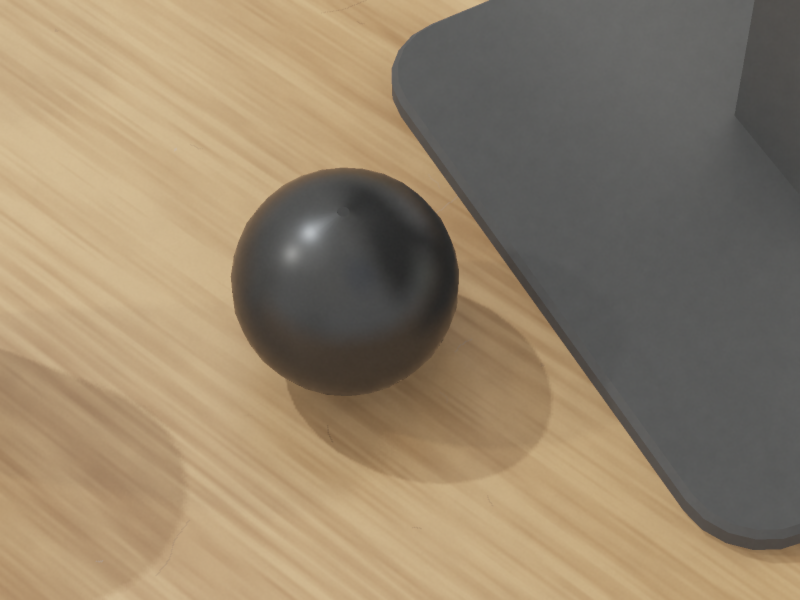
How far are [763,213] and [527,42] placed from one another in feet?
0.329

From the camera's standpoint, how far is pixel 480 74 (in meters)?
0.793

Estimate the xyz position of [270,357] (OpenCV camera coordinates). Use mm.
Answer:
(-37, 16, 702)

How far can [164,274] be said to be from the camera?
759 mm

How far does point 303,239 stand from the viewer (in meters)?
0.687

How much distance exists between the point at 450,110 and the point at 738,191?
0.095m

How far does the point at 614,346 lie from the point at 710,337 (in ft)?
0.095

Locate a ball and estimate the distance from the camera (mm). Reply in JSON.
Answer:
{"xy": [345, 281], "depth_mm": 682}

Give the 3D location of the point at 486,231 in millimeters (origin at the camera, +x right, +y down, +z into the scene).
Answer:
(27, -21, 763)

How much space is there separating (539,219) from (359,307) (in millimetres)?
97

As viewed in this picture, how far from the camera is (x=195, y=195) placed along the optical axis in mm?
777

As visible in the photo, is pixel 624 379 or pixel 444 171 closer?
pixel 624 379

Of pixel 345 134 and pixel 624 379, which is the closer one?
pixel 624 379

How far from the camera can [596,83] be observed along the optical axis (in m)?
0.791

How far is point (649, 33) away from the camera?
803 millimetres

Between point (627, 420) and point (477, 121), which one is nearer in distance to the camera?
point (627, 420)

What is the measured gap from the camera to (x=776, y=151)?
30.18 inches

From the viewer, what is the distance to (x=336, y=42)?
2.672 ft
